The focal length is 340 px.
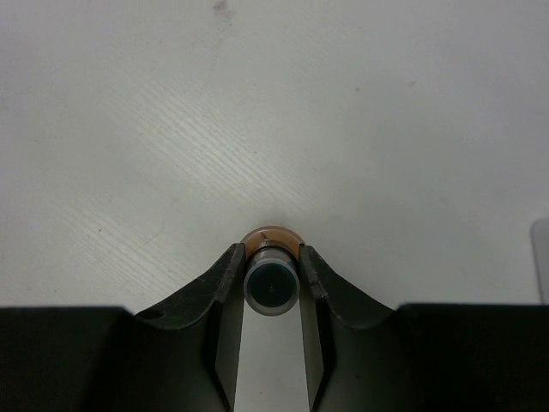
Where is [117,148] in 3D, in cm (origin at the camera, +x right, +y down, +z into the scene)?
(-10.3, -3.7, 22.5)

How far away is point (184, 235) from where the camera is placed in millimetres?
226

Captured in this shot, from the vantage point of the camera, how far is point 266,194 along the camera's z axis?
229 millimetres

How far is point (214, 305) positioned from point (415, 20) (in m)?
0.248

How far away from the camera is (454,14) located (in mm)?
238

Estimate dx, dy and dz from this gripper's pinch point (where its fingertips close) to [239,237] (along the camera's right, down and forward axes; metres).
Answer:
(-0.021, 0.001, 0.079)

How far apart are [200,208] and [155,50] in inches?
4.38

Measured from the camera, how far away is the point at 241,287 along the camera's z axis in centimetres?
12.0

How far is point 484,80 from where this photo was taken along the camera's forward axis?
0.238 meters

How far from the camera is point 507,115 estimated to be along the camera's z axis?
0.784 ft

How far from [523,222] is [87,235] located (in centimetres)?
30.3

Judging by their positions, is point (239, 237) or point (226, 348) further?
point (239, 237)

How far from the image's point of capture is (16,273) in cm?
22.0

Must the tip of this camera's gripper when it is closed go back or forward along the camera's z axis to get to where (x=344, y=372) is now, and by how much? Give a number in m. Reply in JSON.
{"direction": "back", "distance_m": 0.094}

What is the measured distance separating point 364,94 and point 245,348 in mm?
191

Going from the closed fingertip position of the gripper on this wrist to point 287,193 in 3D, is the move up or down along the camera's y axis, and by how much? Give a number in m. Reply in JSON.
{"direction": "up", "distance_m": 0.028}

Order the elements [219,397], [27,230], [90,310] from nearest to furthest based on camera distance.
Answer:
[90,310], [219,397], [27,230]

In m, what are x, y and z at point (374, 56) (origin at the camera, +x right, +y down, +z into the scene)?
(0.072, -0.104, 0.235)

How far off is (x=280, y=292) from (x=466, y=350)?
0.092m

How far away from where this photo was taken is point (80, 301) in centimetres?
22.2

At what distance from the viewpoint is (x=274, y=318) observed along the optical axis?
228 millimetres

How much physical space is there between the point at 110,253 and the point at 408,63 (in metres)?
0.243

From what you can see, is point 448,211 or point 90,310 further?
point 448,211

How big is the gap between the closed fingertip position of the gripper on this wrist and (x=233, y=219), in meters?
0.084

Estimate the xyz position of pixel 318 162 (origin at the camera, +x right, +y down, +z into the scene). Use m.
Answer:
(0.032, -0.029, 0.231)

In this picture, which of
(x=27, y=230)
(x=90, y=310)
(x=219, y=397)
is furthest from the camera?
(x=27, y=230)

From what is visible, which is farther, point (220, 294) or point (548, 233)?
point (548, 233)
